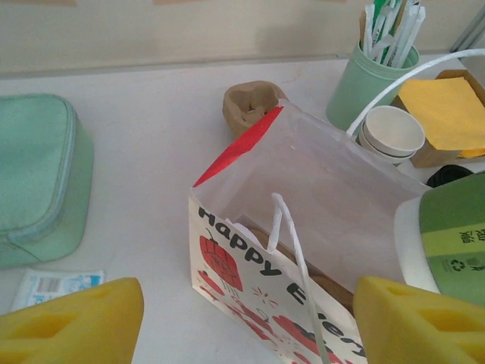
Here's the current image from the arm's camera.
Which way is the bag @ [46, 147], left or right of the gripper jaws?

Left.

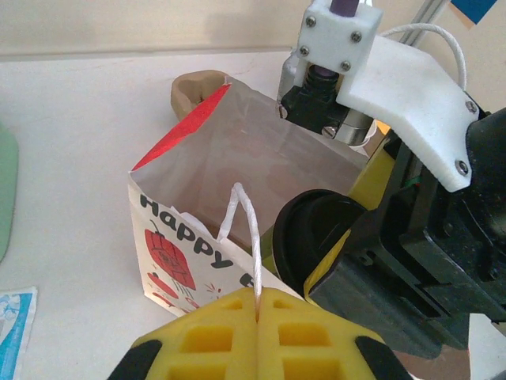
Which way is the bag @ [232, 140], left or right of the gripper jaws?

Left.

